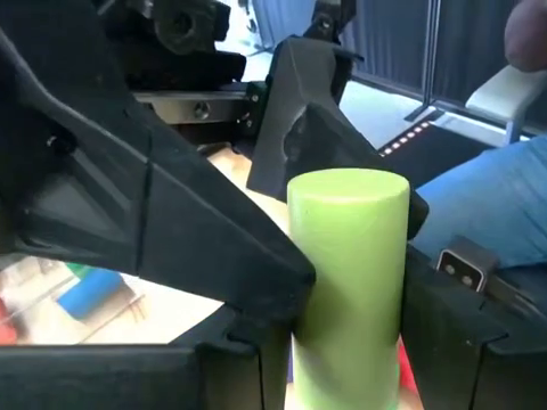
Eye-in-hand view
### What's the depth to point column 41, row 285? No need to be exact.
Close to 0.47m.

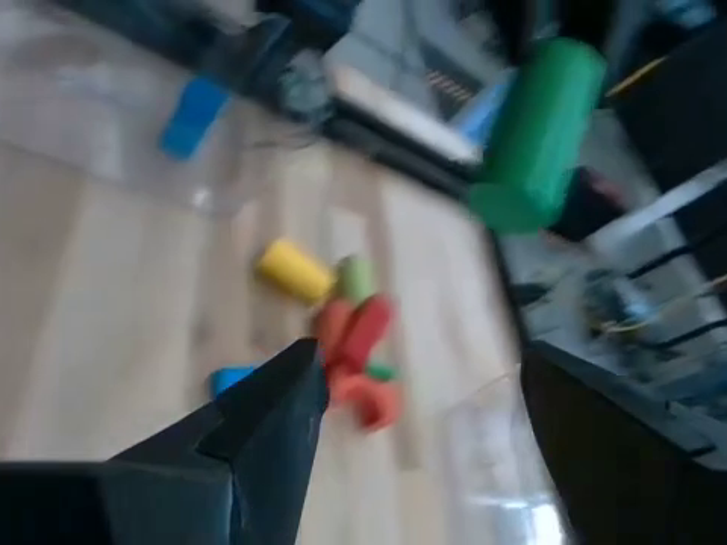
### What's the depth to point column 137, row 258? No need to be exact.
Close to 0.36m.

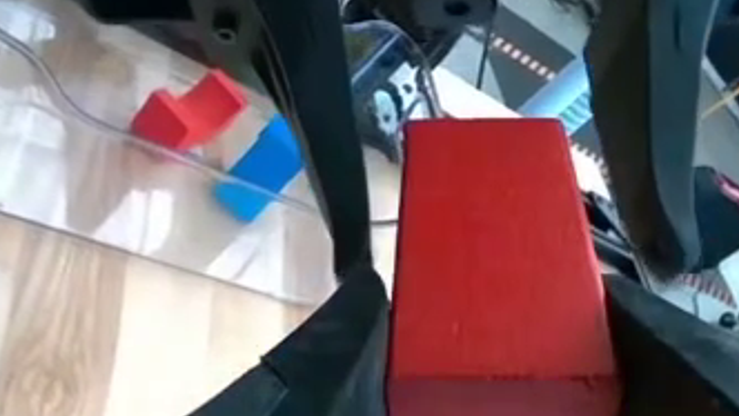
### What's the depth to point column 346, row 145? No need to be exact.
Close to 0.13m.

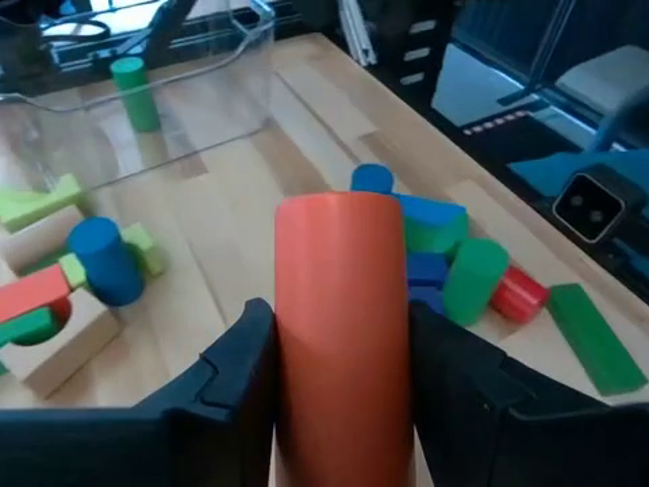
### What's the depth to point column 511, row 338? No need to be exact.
Close to 0.30m.

